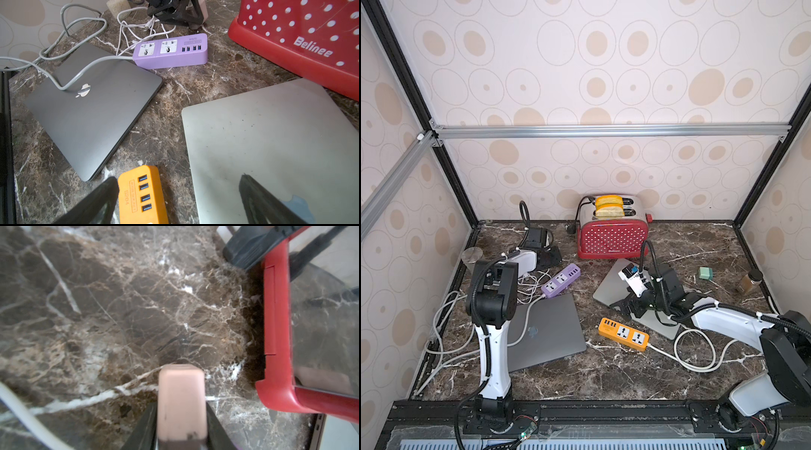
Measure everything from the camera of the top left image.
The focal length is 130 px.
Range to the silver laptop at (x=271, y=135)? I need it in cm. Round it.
17 centimeters.
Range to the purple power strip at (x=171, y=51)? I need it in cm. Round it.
25 centimeters.
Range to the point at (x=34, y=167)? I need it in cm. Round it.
25 centimeters.
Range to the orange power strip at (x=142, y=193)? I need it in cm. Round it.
16 centimeters.
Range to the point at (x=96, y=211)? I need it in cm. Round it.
7 centimeters.
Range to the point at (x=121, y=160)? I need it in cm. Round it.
22 centimeters.
